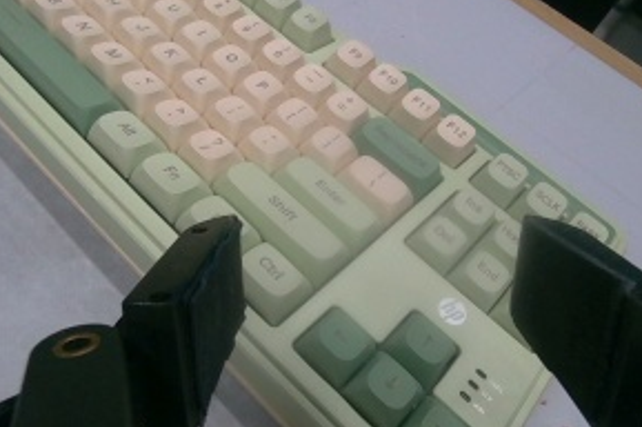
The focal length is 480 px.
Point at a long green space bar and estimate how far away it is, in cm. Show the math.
Position in the image: (72, 90)
Opposite edges: (4, 55), (36, 23)
Size in the image = sqrt((36 - 4)^2 + (55 - 23)^2) = 45 px
True size ≈ 1.6 cm
Depth = focal length * true size / size in the image = 480 * 1.6 / 45 = 17.1 cm
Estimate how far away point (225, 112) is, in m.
0.178
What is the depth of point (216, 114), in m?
0.178
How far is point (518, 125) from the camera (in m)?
0.291
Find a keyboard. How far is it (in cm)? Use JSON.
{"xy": [176, 85], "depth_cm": 18.5}
